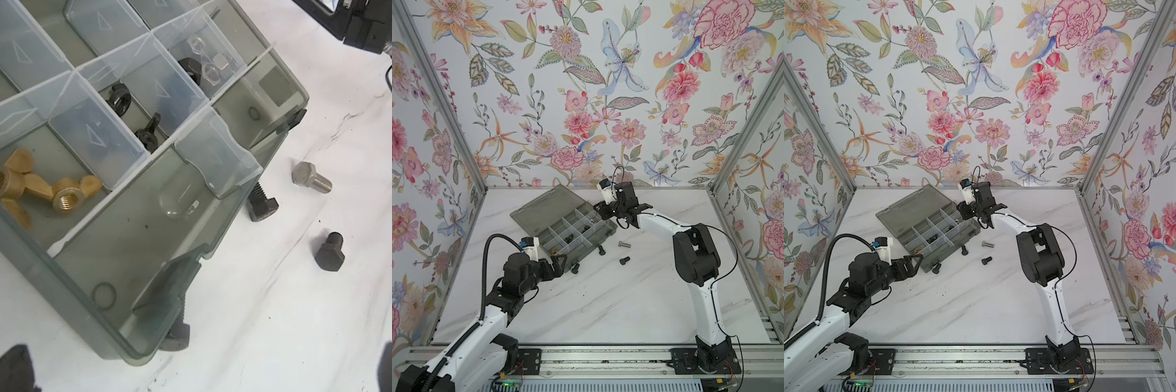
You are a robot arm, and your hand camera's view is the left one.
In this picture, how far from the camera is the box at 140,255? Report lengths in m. 0.24 m
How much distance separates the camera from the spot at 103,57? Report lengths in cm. 21 cm
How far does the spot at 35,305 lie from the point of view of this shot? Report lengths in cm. 20 cm
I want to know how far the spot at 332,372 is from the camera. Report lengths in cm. 31 cm
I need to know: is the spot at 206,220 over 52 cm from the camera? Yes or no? no
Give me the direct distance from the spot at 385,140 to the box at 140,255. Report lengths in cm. 49 cm
